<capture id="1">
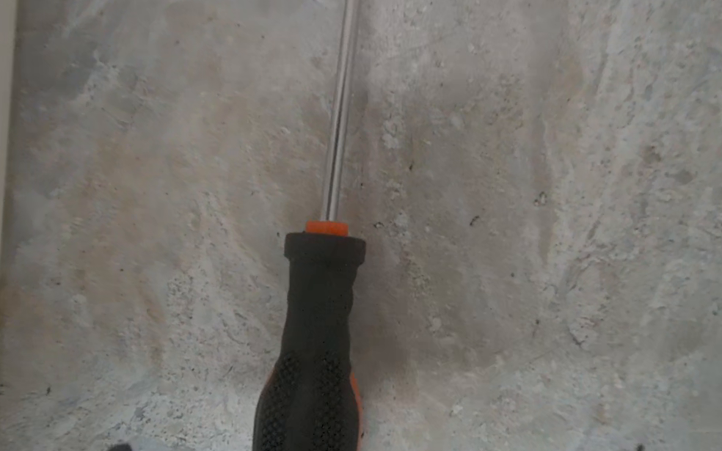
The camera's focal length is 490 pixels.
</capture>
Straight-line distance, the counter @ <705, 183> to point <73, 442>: 8.7 in.
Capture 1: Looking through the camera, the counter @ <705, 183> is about 6.2 in away.
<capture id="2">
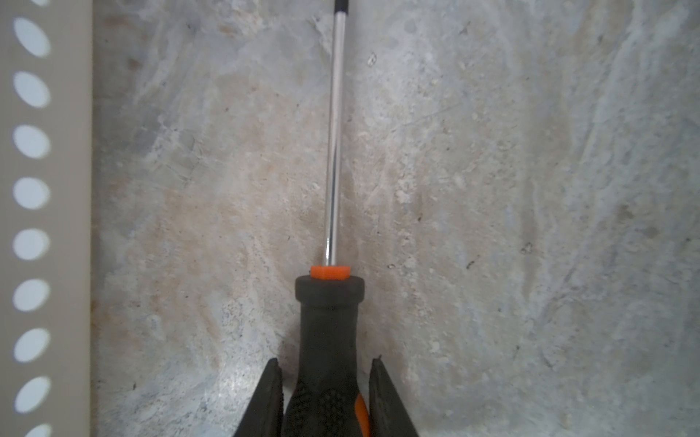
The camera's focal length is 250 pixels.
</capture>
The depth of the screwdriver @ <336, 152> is 3.7 in.
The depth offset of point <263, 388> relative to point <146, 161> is -0.9 in.
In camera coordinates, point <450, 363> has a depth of 3.9 in.
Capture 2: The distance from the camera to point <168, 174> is 3.8 in.
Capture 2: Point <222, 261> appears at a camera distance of 3.9 in.
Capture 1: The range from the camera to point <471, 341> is 6.4 in.
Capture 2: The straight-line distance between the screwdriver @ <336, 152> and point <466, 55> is 2.5 in.
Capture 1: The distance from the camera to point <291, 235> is 6.0 in.
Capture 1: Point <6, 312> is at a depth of 6.7 in.
